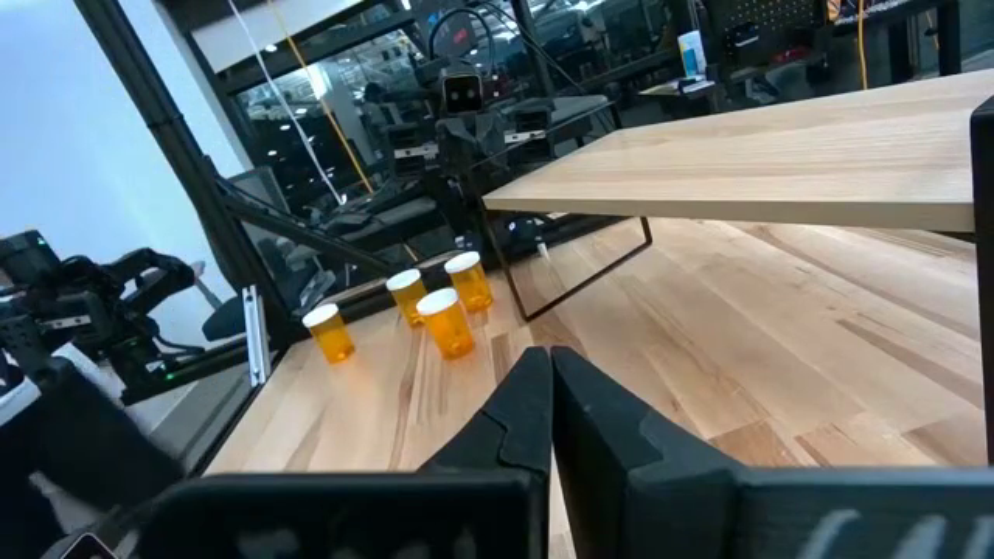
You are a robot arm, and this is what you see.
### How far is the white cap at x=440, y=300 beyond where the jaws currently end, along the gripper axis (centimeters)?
39.2 centimeters.

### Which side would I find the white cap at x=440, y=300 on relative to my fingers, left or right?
Left.

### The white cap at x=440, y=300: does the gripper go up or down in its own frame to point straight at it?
Down.

